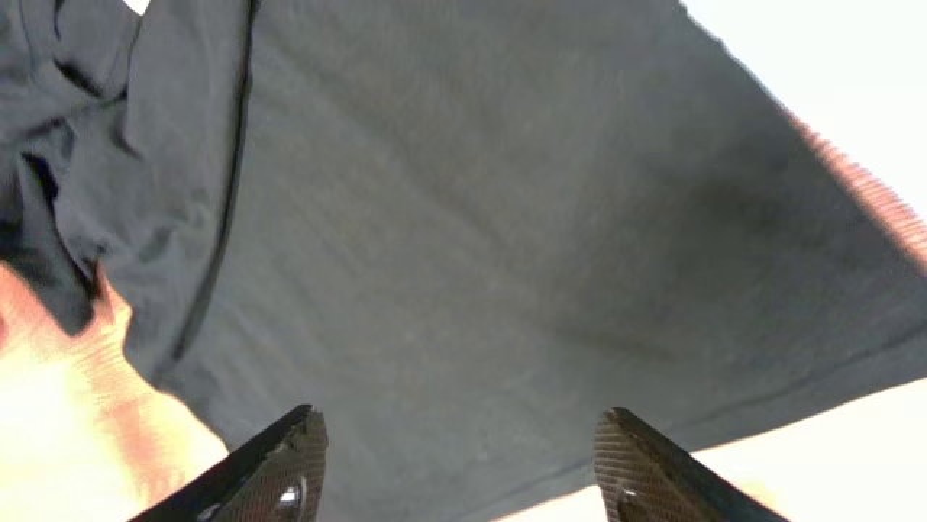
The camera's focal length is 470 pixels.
Work out how far the dark cloth at pixel [548, 237] is from the camera's viewpoint. I need it in inches.
=> About 10 in from the camera.
On which side, left or right, of the fingers is the dark cloth at pixel [548, 237]?
=> It's right for the dark cloth at pixel [548, 237].
